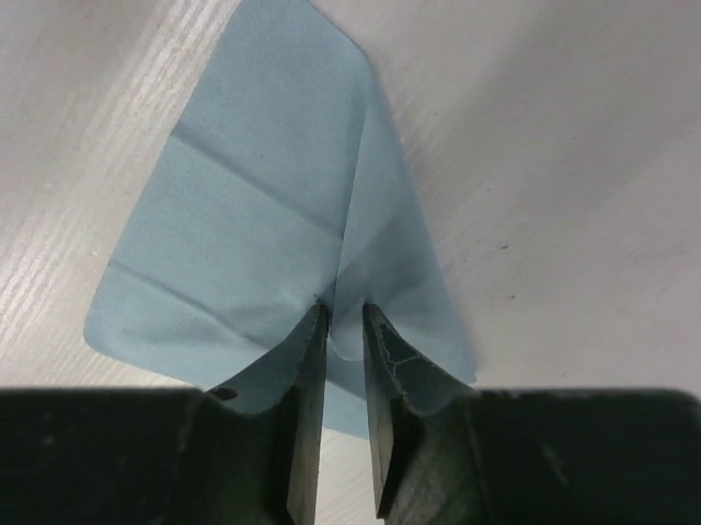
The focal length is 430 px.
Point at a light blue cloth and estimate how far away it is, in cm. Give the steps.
Position in the image: (278, 205)
Endpoints: (161, 156), (445, 291)
Size in the image = √((445 − 161)² + (291 − 156)²) = 314 px
Physical size ≈ 10.0 cm
Depth = focal length × physical size ÷ size in the image = 430 × 10.0 ÷ 314 = 13.7 cm
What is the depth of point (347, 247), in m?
0.14
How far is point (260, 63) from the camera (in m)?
0.11
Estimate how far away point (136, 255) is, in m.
0.14
